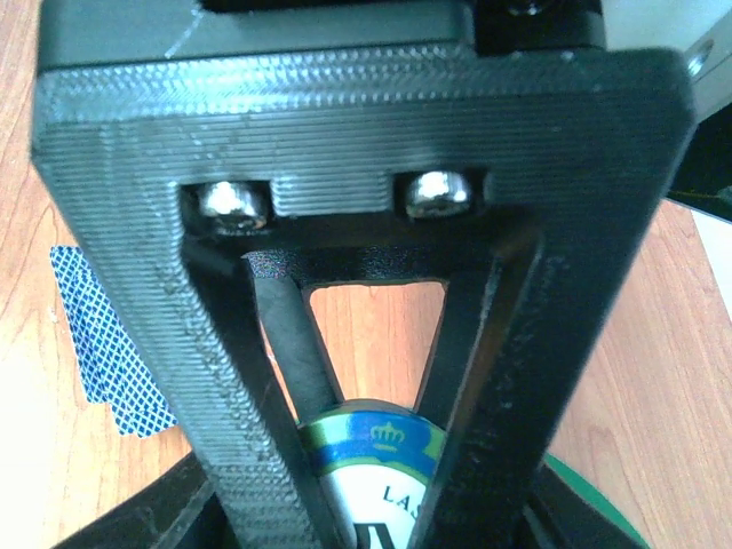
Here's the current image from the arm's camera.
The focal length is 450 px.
The surface at (x=370, y=361) and the surface at (x=220, y=340) sit about 10.0 inches from each other.
The distance between the lens and the surface at (x=317, y=119) is 1.6 inches.
The surface at (x=370, y=361) appears at a camera distance of 11.7 inches.
